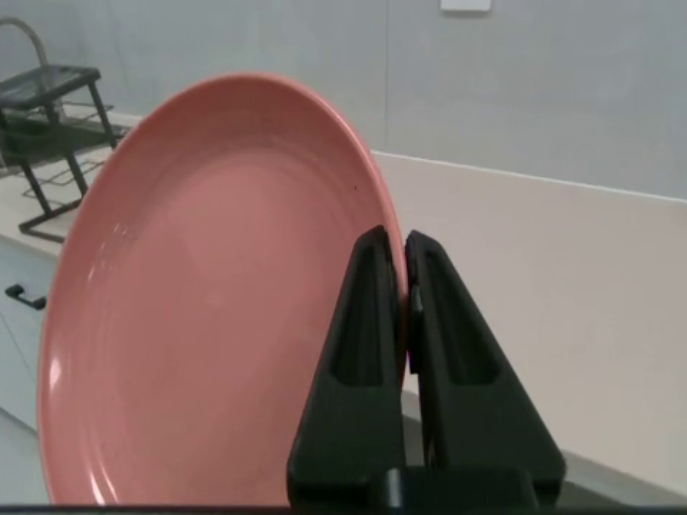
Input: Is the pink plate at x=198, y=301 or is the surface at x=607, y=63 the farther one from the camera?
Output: the surface at x=607, y=63
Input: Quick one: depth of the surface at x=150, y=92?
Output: about 127.5 cm
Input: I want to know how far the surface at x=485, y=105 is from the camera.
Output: about 80.6 cm
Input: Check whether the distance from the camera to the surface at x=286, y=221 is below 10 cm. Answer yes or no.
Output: no
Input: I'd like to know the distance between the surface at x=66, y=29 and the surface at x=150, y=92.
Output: about 31.9 cm
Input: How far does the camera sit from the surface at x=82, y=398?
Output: about 18.1 cm
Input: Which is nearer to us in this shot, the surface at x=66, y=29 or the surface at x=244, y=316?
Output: the surface at x=244, y=316
